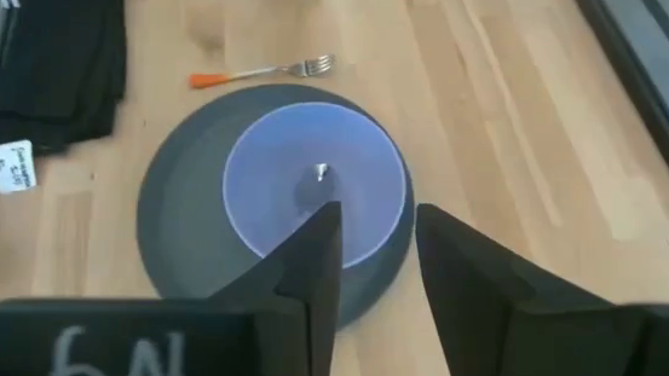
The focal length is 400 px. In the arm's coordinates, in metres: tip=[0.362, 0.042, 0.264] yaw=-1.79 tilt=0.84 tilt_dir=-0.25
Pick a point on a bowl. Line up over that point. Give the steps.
Bowl: pixel (319, 175)
Going straight down, the gripper lands at: (343, 330)
Offset right in the image ≈ -0.025 m
Offset up in the image ≈ 0.143 m
Image right, in the arm's axes = (cos(yaw), sin(yaw)) = (cos(-1.79), sin(-1.79)) = (-0.217, -0.976)
Image up, in the arm's axes = (-sin(yaw), cos(yaw)) = (0.976, -0.217)
Move = offset right × image right + offset up × image up = -0.025 × (-0.217, -0.976) + 0.143 × (0.976, -0.217) = (0.145, -0.007) m
Target = tip + move = (0.362, 0.042) + (0.145, -0.007) = (0.507, 0.035) m
Distance to move = √(0.145² + (-0.007)²) = 0.145 m
Lined up before the move (within 0.02 m)? 0.145 ≥ 0.02, so no
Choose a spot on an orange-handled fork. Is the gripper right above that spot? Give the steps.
Orange-handled fork: pixel (263, 70)
Going straight down, the gripper lands at: (343, 330)
Offset right in the image ≈ -0.096 m
Offset up in the image ≈ 0.284 m
Image right, in the arm's axes = (cos(yaw), sin(yaw)) = (cos(-1.79), sin(-1.79)) = (-0.217, -0.976)
Image up, in the arm's axes = (-sin(yaw), cos(yaw)) = (0.976, -0.217)
Move = offset right × image right + offset up × image up = -0.096 × (-0.217, -0.976) + 0.284 × (0.976, -0.217) = (0.298, 0.032) m
Target = tip + move = (0.362, 0.042) + (0.298, 0.032) = (0.660, 0.074) m
Distance to move = √(0.298² + 0.032²) = 0.300 m
Lined up (within 0.02 m)? 0.300 ≥ 0.02, so no
